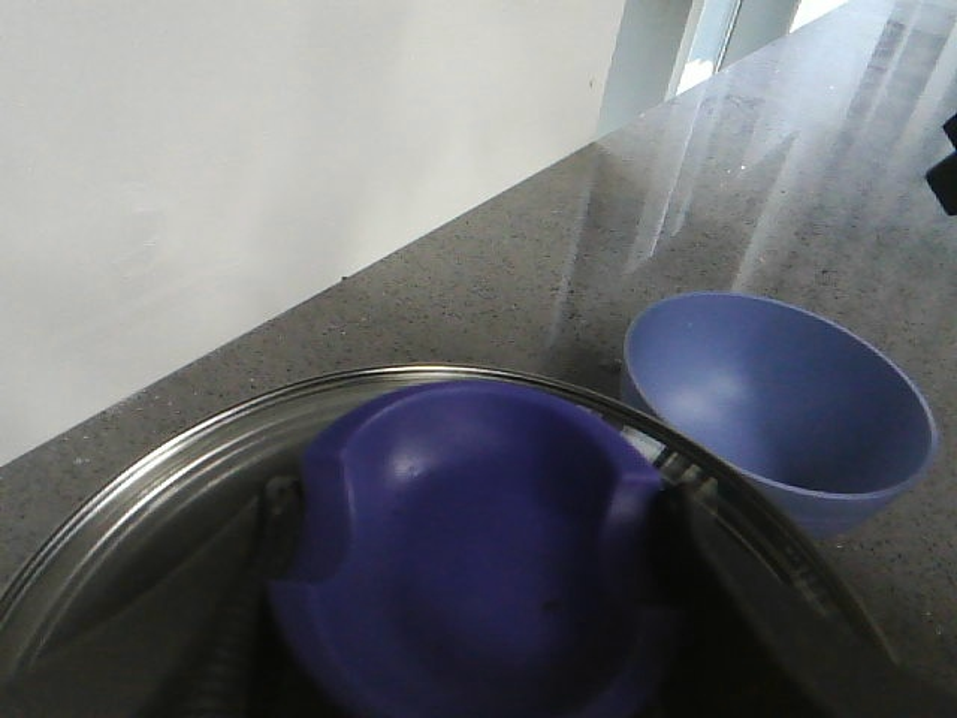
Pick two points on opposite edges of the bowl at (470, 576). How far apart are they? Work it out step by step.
True size ≈ 5.0 cm
Edges: (298, 549), (642, 549)
Size in the image = 642 − 298 = 344 px
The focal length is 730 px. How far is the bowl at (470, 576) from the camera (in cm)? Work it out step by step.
Distance from the camera = focal length × true size ÷ size in the image = 730 × 5.0 ÷ 344 = 10.6 cm
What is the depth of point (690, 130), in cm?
76.6
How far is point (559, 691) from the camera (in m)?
0.097
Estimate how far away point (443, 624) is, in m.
0.104
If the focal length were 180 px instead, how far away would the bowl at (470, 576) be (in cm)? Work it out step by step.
Distance from the camera = focal length × true size ÷ size in the image = 180 × 5.0 ÷ 344 = 2.6 cm
